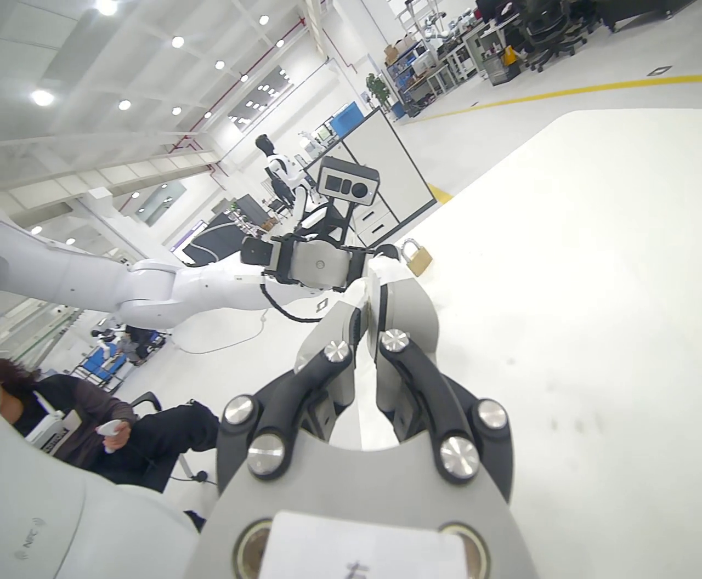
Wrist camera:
What is the depth value of the surface at (x=563, y=23), in m? Format: JSON

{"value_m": 2.74}

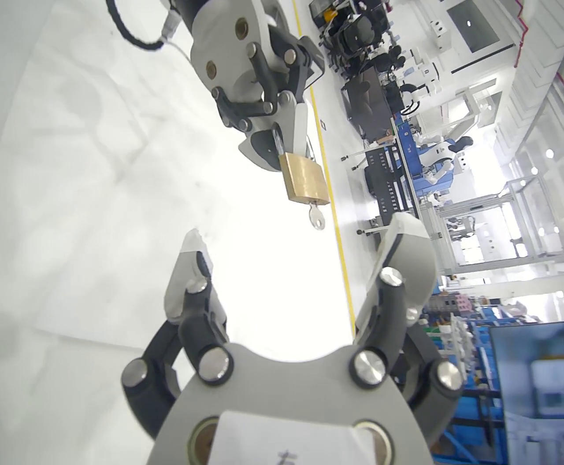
What is the depth value of the shackle @ (x=276, y=136), in m? Format: JSON

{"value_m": 0.15}

